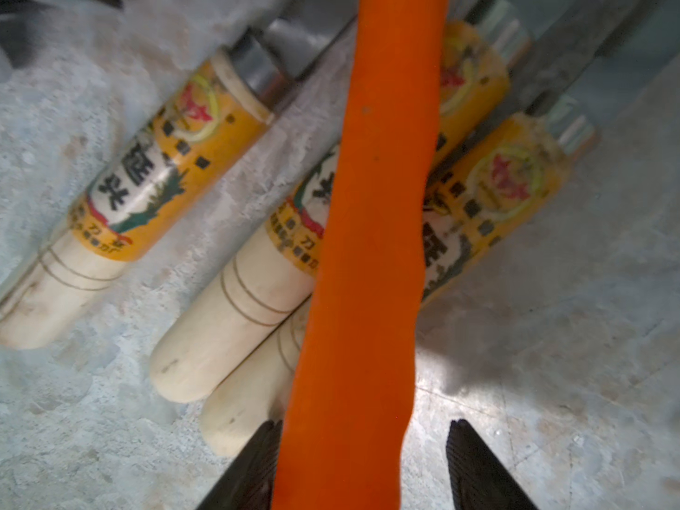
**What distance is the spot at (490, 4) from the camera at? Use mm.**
About 67 mm from the camera.

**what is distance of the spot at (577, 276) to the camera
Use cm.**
8.7 cm, roughly.

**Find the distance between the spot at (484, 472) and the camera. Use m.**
It's roughly 0.069 m from the lens.

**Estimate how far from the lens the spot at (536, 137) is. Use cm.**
6.7 cm from the camera.

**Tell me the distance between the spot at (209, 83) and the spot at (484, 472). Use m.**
It's about 0.109 m.

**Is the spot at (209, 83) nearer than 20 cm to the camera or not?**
yep

